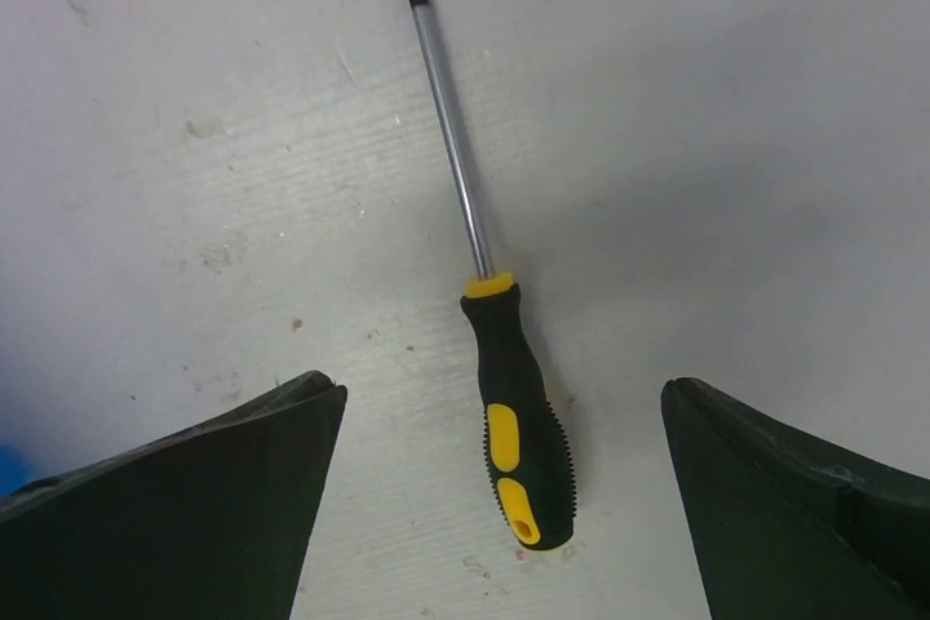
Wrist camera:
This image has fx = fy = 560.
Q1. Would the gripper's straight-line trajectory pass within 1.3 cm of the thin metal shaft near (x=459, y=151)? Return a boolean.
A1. False

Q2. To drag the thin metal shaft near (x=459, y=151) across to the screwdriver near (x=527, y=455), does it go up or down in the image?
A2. Down

